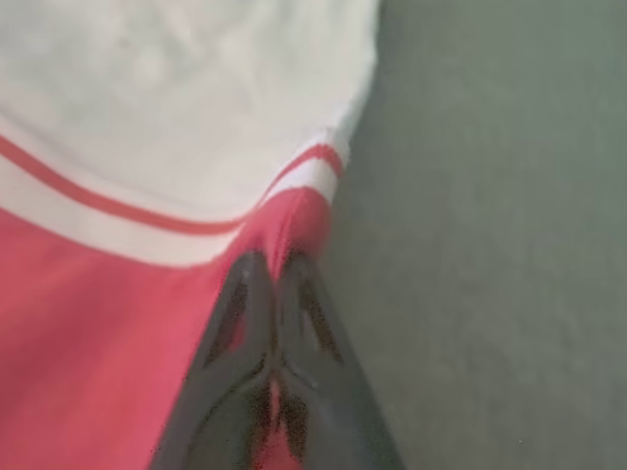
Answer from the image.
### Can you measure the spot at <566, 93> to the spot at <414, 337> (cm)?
10.1

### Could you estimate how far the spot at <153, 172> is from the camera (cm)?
16.8

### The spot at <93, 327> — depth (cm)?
14.1

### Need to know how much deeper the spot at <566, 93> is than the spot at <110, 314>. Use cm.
5.4

